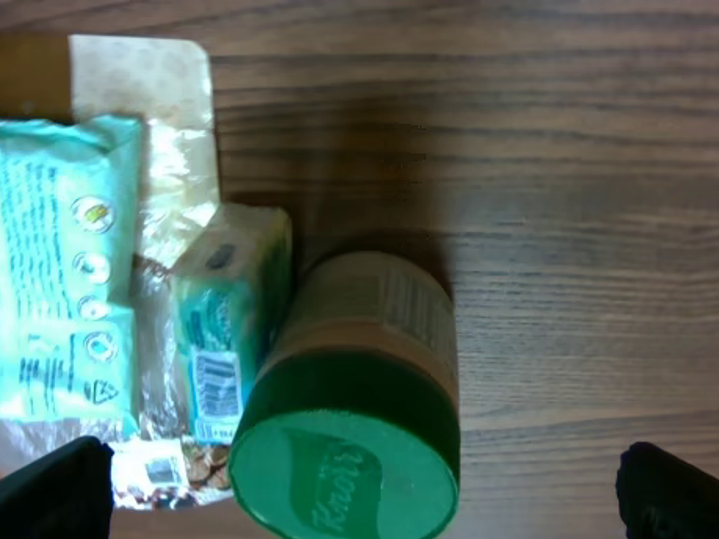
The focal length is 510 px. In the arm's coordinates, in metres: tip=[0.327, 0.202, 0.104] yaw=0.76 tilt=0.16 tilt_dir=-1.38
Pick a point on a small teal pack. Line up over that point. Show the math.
Small teal pack: pixel (232, 268)
Going straight down, the gripper lands at: (403, 217)
Offset right in the image ≈ -0.049 m
Offset up in the image ≈ 0.002 m
Image right, in the arm's axes = (cos(yaw), sin(yaw)) = (cos(0.76), sin(0.76)) = (0.725, 0.689)
Image up, in the arm's axes = (-sin(yaw), cos(yaw)) = (-0.689, 0.725)
Move = offset right · image right + offset up · image up = -0.049 · (0.725, 0.689) + 0.002 · (-0.689, 0.725) = (-0.037, -0.032) m
Goal = tip + move = (0.327, 0.202) + (-0.037, -0.032) = (0.290, 0.170) m
Length of the move = √((-0.037)² + (-0.032)²) = 0.049 m
Already lined up (within 0.02 m)? 0.049 ≥ 0.02, so no
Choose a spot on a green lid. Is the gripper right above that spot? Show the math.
Green lid: pixel (343, 469)
Going straight down, the gripper lands at: (403, 217)
Offset right in the image ≈ -0.011 m
Offset up in the image ≈ -0.036 m
Image right, in the arm's axes = (cos(yaw), sin(yaw)) = (cos(0.76), sin(0.76)) = (0.725, 0.689)
Image up, in the arm's axes = (-sin(yaw), cos(yaw)) = (-0.689, 0.725)
Move = offset right · image right + offset up · image up = -0.011 · (0.725, 0.689) + (-0.036) · (-0.689, 0.725) = (0.017, -0.034) m
Goal = tip + move = (0.327, 0.202) + (0.017, -0.034) = (0.344, 0.168) m
Length of the move = √(0.017² + (-0.034)²) = 0.038 m
Lined up (within 0.02 m)? 0.038 ≥ 0.02, so no
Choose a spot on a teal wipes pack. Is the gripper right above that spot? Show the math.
Teal wipes pack: pixel (10, 193)
Going straight down, the gripper lands at: (403, 217)
Offset right in the image ≈ -0.121 m
Offset up in the image ≈ 0.020 m
Image right, in the arm's axes = (cos(yaw), sin(yaw)) = (cos(0.76), sin(0.76)) = (0.725, 0.689)
Image up, in the arm's axes = (-sin(yaw), cos(yaw)) = (-0.689, 0.725)
Move = offset right · image right + offset up · image up = -0.121 · (0.725, 0.689) + 0.020 · (-0.689, 0.725) = (-0.102, -0.069) m
Goal = tip + move = (0.327, 0.202) + (-0.102, -0.069) = (0.225, 0.133) m
Length of the move = √((-0.102)² + (-0.069)²) = 0.123 m
Lined up (within 0.02 m)? 0.123 ≥ 0.02, so no
